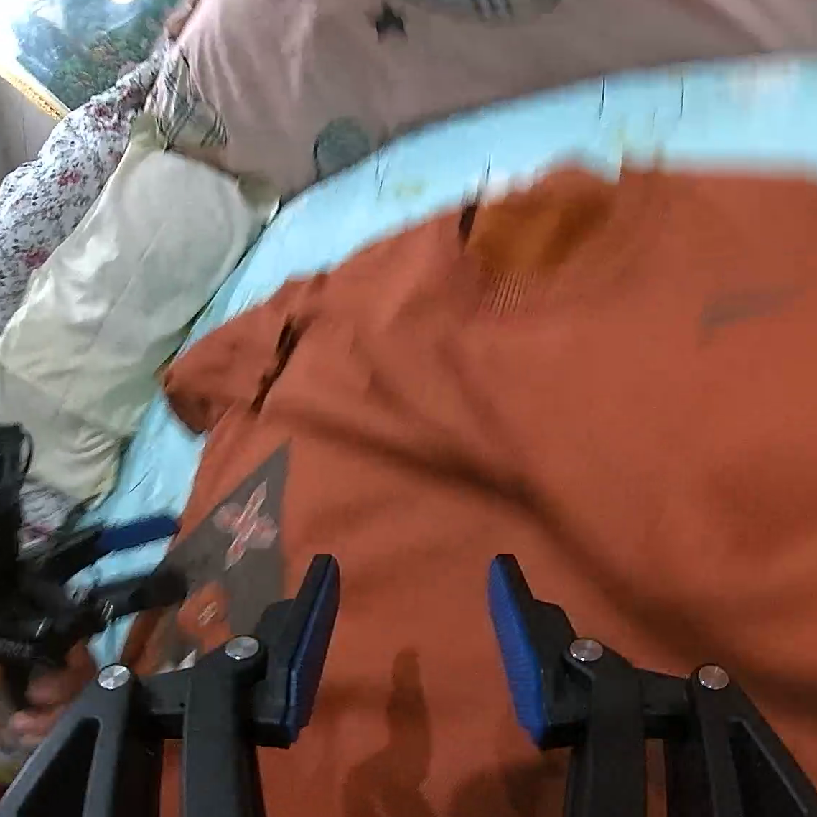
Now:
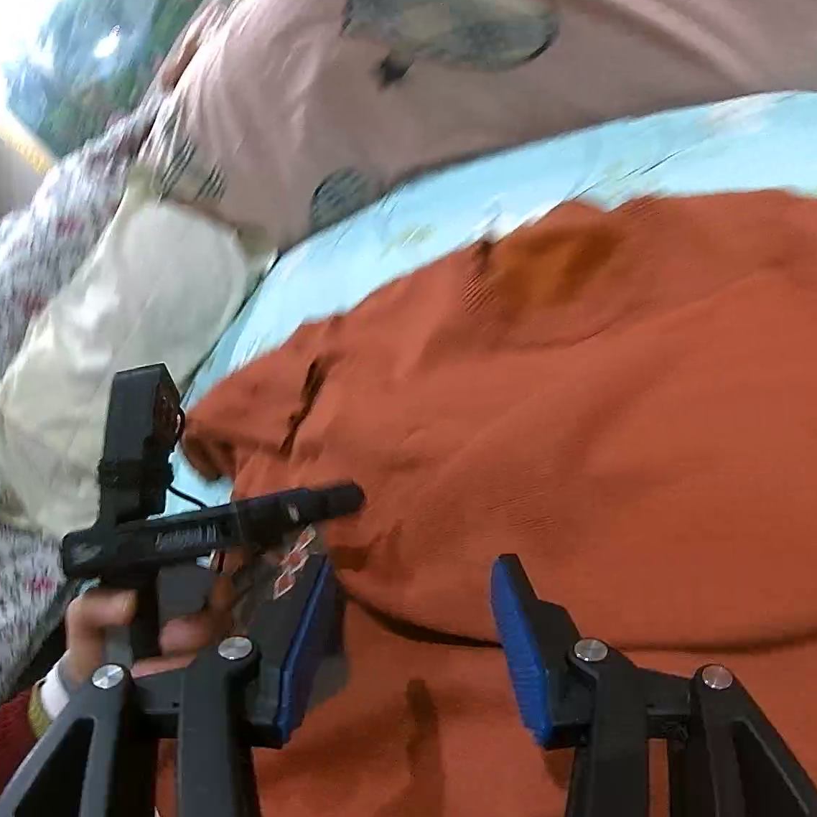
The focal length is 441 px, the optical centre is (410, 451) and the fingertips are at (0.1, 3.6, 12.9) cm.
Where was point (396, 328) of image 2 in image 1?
[376, 290]
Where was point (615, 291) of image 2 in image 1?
[602, 263]
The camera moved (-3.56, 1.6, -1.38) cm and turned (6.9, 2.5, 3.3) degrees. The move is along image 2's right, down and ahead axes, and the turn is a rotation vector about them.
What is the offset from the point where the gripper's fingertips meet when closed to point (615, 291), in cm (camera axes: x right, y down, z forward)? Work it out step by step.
Same point in image 1: (602, 263)
Lens distortion: too large to triangulate
Depth ≈ 23.6 cm
Right of the camera ≈ 12.6 cm
Down from the camera ≈ -9.8 cm
From the fingertips = (right, down, depth) − fingertips = (12.6, -9.8, 23.6) − (0.1, 3.6, 12.9) = (12.5, -13.4, 10.7) cm
Between the fingers? no
